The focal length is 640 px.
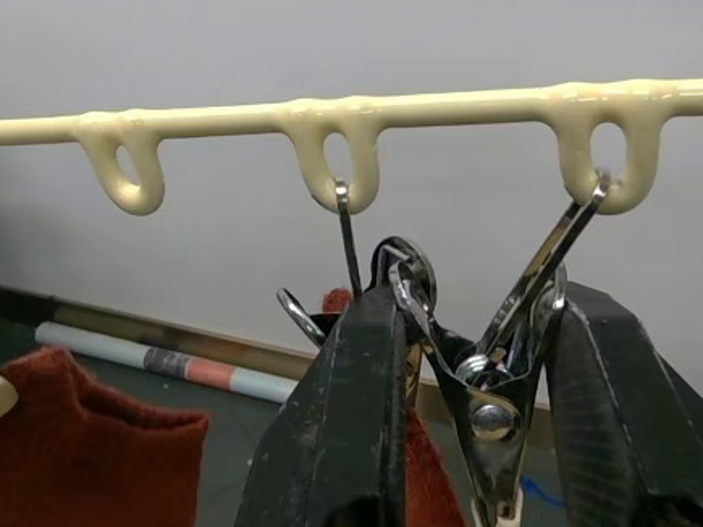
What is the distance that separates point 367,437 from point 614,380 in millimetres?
29

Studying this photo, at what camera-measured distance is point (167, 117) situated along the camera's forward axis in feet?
0.372

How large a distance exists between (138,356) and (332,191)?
3.977 feet

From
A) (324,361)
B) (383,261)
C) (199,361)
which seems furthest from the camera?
(199,361)

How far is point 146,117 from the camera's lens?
11.2 cm

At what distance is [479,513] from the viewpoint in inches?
4.26

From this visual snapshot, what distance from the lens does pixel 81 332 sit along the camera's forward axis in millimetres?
1294

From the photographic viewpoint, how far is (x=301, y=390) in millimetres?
75

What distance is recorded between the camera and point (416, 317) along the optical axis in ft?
0.304

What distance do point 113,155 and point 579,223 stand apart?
0.083 meters

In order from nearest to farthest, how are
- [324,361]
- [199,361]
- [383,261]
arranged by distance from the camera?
[324,361]
[383,261]
[199,361]

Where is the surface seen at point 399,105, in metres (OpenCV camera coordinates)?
(0.008, -0.025, 0.099)

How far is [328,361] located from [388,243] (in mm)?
44

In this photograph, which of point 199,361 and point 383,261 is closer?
point 383,261

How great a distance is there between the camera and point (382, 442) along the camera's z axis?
0.066 meters

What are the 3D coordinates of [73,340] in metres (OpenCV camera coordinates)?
(-0.535, 0.148, 1.284)

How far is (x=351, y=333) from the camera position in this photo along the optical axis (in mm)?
82

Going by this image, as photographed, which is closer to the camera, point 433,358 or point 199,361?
point 433,358

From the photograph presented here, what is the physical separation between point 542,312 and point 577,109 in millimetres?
30

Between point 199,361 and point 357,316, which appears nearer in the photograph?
point 357,316

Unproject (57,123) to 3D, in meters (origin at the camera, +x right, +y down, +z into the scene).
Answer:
(-0.053, -0.025, 0.118)

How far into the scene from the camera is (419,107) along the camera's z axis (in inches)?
3.82
